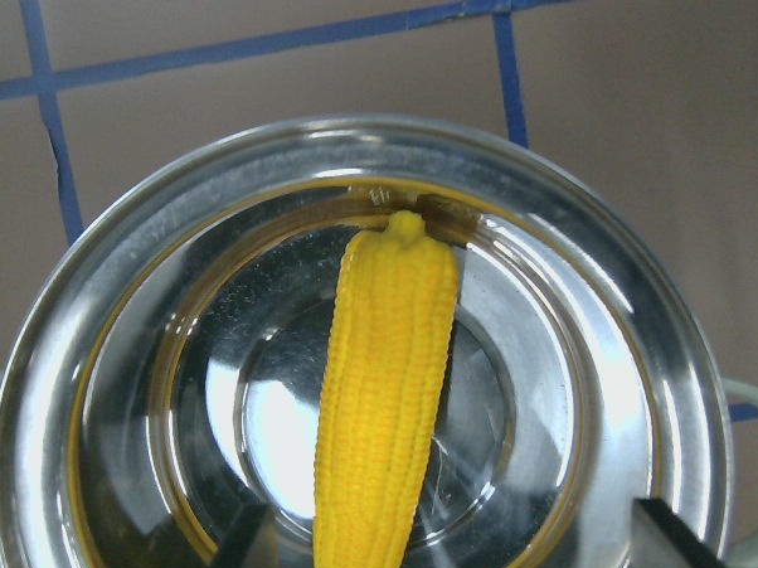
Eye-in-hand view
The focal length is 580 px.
Query: Which direction and how far sideways to align the fingertips with the pot at pixel [164, 380]?
Result: 11.8 centimetres left.
Query: Up or down from the gripper's aim in the wrist cam: how far to the pot at pixel [164, 380]?
Result: 1.6 centimetres up.
Query: How much does the wrist need to advance for the fingertips to be even with the pot at pixel [164, 380]?
Result: 9.6 centimetres.
